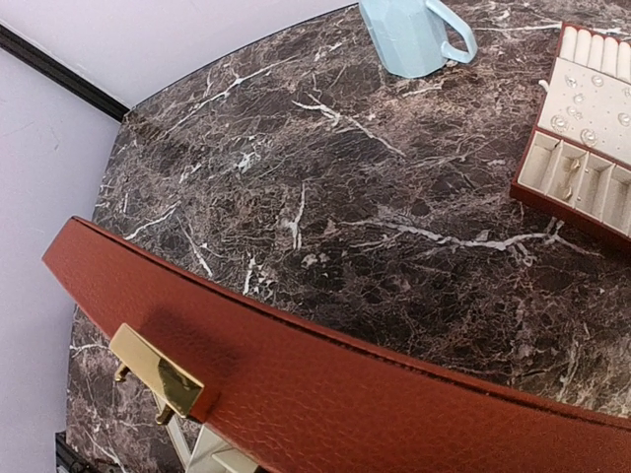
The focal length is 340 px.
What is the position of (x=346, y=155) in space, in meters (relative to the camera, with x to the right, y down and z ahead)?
(0.041, -0.083, 0.332)

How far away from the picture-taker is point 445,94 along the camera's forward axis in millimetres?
298

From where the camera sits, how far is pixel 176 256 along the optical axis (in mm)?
410

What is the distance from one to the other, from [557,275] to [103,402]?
0.584m

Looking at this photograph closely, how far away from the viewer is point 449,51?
288mm

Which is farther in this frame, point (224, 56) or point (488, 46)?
point (224, 56)

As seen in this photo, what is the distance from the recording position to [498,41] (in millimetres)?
284

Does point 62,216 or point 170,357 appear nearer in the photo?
point 170,357

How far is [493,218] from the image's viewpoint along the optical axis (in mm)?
245

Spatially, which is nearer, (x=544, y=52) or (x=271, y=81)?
(x=544, y=52)

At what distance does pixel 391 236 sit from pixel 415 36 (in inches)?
7.55

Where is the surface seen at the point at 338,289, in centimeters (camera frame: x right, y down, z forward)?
(2.8, 4.5, 29.2)

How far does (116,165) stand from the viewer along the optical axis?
0.589 meters

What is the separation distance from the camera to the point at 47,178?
1.763 feet

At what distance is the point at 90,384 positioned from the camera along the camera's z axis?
1.432 ft

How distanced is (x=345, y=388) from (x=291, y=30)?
20.67 inches

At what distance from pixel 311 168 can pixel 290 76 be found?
0.159 metres
